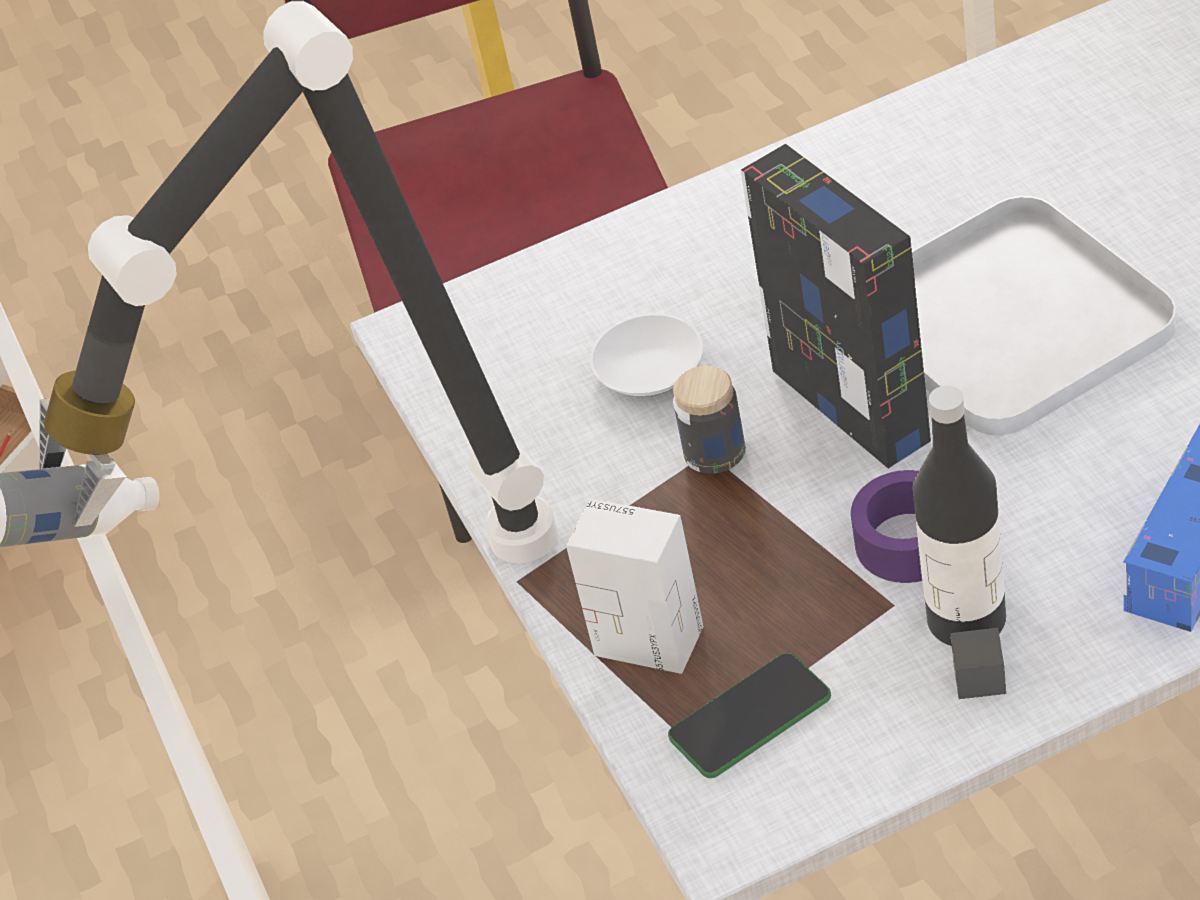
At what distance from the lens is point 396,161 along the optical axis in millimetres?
3633

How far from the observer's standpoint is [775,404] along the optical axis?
2.67 metres

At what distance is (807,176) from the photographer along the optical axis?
2.48m

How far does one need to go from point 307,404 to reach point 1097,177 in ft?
5.10

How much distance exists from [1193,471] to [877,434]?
0.32 metres

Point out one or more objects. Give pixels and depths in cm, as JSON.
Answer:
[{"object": "box", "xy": [838, 303], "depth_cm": 247.6}, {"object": "jar", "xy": [708, 419], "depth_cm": 255.5}]

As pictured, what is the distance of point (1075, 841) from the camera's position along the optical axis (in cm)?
319.3

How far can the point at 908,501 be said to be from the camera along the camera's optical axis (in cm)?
252.3

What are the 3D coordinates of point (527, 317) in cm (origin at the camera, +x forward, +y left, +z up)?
(283.3, 8.1, 14.9)

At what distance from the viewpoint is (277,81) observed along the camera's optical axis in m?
2.08

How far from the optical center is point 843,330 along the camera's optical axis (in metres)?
2.50

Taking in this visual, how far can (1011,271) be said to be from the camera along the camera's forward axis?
9.028 ft

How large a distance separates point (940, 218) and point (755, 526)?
491mm

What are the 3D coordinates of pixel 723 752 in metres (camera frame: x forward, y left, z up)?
(2.356, -0.115, -0.282)

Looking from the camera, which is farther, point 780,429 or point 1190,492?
point 780,429

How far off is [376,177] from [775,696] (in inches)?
24.59

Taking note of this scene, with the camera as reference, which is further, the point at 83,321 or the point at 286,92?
the point at 83,321

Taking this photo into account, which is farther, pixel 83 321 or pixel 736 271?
pixel 83 321
